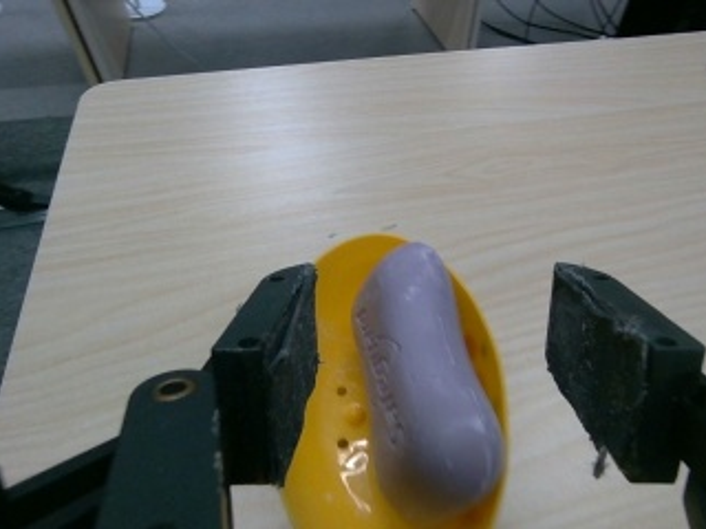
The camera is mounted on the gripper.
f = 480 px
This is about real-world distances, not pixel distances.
Going straight from the spot at pixel (x=199, y=241) to the spot at pixel (x=640, y=505) covers 24.6 centimetres.
The range from the camera to the spot at pixel (x=563, y=173) is 31.2 centimetres.
The distance from the camera to the spot at pixel (x=159, y=415) is 6.4 centimetres.
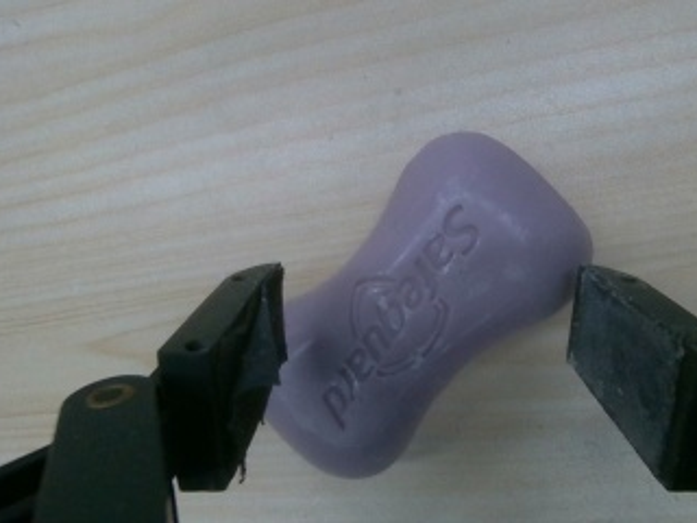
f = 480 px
Going straight from the spot at pixel (x=573, y=458) to the spot at pixel (x=441, y=59) covers 11.9 centimetres.
The range from the camera to the spot at pixel (x=654, y=341) is 6.7 centimetres.
The distance from the camera to the spot at pixel (x=441, y=59) is 13.0 centimetres.
